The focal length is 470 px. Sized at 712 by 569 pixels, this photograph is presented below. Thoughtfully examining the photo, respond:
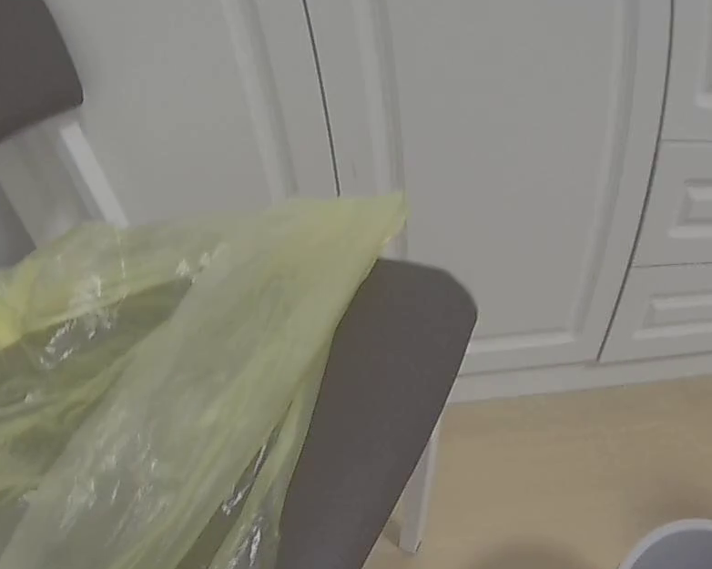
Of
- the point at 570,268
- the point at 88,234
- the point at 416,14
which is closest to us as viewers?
the point at 88,234

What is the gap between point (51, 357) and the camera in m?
0.293

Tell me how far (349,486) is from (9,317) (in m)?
0.272

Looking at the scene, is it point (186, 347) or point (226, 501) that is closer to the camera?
point (226, 501)

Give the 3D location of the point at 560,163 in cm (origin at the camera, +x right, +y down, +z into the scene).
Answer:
(24.5, -14.7, 57.9)

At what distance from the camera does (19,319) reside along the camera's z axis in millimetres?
293

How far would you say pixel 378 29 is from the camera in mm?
471

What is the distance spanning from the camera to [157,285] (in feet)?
1.102

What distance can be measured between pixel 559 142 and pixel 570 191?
67 mm

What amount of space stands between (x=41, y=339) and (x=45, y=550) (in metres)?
0.212

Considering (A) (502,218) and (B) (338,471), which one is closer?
(B) (338,471)

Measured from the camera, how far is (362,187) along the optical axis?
22.40 inches

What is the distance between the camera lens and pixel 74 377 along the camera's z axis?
0.282 m

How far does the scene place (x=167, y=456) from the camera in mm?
180

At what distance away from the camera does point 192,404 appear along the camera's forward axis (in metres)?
0.204

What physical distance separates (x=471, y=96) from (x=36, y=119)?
1.440 ft

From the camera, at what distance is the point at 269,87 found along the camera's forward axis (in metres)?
0.488

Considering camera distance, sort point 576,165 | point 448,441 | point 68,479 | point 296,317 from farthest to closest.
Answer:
point 448,441
point 576,165
point 296,317
point 68,479

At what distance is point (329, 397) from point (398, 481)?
0.062 meters

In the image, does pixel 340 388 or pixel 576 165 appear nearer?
pixel 340 388

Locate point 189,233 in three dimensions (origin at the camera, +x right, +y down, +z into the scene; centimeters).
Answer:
(-12.6, -4.3, 35.7)

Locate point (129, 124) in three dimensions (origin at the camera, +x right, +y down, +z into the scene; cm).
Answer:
(-23.4, -18.7, 47.8)

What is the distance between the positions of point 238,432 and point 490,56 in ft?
1.543
